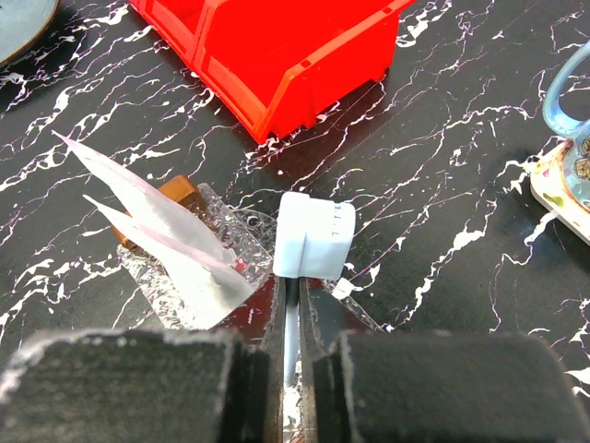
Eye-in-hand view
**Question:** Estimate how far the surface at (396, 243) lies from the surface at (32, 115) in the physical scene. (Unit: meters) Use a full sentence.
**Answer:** The estimated distance from the surface at (396, 243) to the surface at (32, 115) is 0.407 meters.

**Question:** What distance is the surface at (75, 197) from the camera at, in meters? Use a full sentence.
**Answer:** From where the picture was taken, the surface at (75, 197) is about 0.343 meters away.

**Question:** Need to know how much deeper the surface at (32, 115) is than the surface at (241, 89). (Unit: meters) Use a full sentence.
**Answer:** From the camera, the surface at (32, 115) is more distant than the surface at (241, 89) by 0.070 meters.

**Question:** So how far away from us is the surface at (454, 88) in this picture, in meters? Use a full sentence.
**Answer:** The camera sees the surface at (454, 88) at a depth of 0.360 meters.

